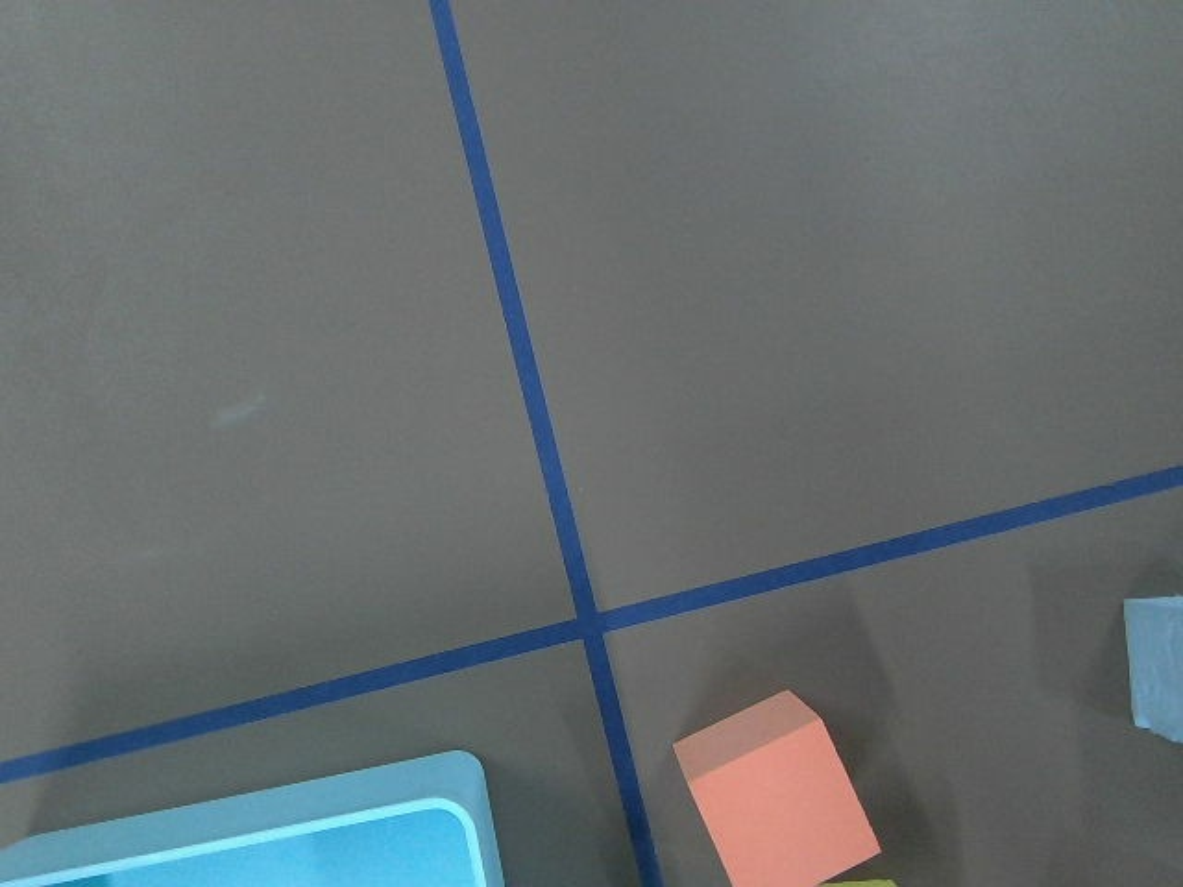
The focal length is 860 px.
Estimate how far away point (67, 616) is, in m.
0.412
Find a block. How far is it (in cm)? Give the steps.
Location: (766, 775)
Opposite edges: (709, 830), (843, 768)
Apparent span = √((843 − 709)² + (830 − 768)²) = 148 px
Physical span ≈ 6.1 cm
Depth = focal length × physical span / apparent span = 860 × 6.1 / 148 = 35.4 cm
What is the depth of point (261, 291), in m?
0.424
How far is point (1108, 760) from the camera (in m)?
0.421
